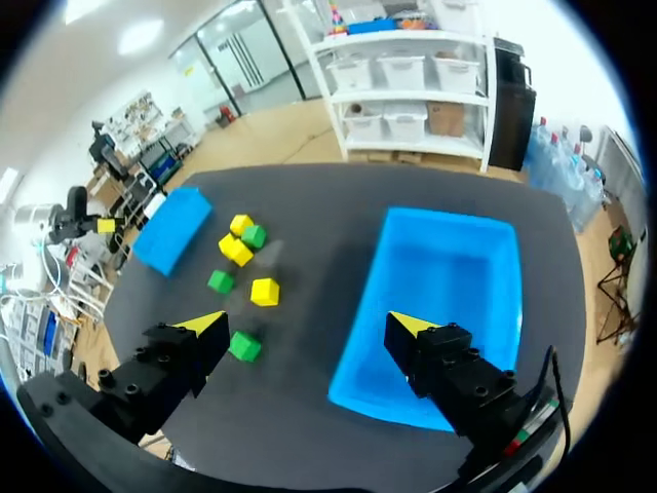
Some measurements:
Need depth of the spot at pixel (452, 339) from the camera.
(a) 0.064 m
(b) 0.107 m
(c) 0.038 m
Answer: a
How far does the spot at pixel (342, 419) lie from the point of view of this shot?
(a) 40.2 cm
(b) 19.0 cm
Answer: b
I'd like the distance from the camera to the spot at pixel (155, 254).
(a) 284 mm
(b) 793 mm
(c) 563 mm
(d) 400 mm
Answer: d
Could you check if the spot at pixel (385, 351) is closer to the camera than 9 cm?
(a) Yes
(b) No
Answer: b
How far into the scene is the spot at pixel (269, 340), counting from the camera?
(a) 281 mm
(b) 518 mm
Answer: a
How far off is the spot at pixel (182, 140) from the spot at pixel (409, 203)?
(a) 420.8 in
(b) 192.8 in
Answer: b
